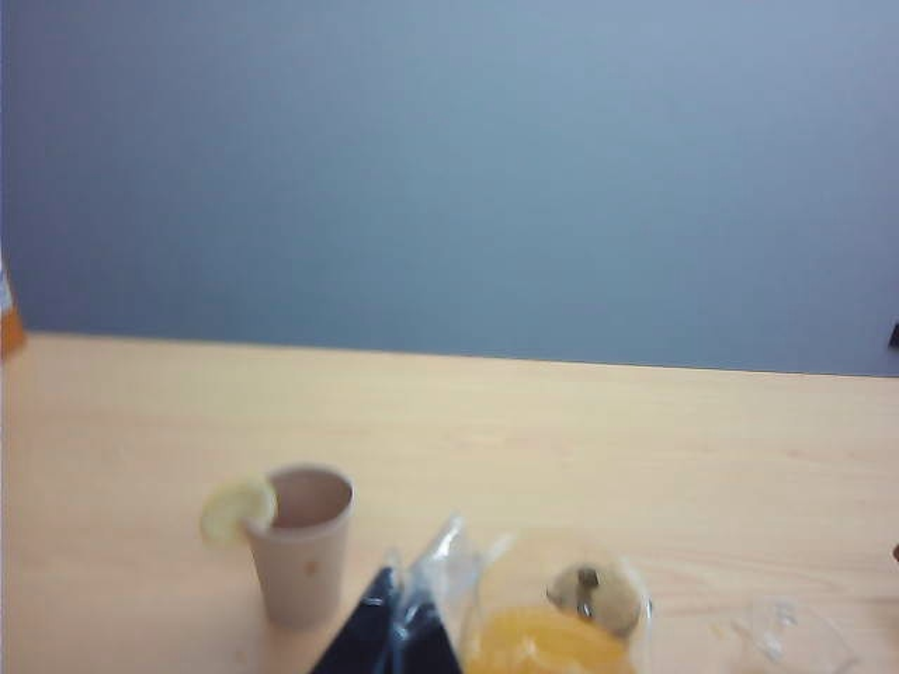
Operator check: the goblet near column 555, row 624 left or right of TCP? right
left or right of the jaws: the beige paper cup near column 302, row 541 left
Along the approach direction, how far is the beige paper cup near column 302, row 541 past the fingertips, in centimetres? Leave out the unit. 22.7
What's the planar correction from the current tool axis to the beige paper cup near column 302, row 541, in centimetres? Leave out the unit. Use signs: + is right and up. -9.4, -22.9
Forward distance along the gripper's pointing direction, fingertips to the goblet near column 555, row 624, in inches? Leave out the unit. 4.7
